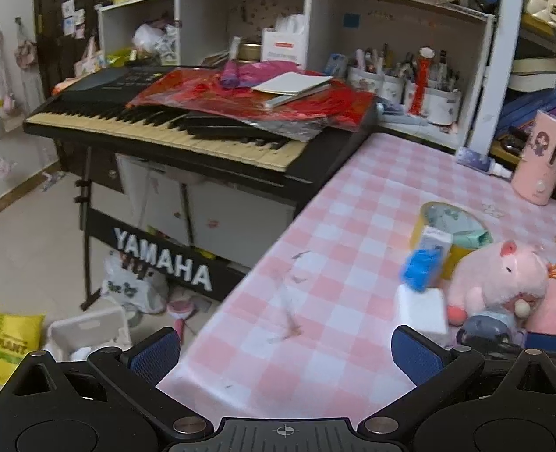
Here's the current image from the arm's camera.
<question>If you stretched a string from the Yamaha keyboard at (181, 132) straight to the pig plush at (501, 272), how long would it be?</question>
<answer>51.7 cm</answer>
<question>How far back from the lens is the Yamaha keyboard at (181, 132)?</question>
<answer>54.2 cm</answer>
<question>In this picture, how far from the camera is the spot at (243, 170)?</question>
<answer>47.4 cm</answer>
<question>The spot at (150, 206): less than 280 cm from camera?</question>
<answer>Yes</answer>
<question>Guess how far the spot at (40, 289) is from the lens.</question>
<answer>118.0 cm</answer>
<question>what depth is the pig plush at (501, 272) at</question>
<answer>19.8 cm</answer>
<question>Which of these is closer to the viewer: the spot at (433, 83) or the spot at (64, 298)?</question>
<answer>The spot at (433, 83)</answer>
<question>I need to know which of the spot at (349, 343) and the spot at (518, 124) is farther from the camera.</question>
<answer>The spot at (518, 124)</answer>
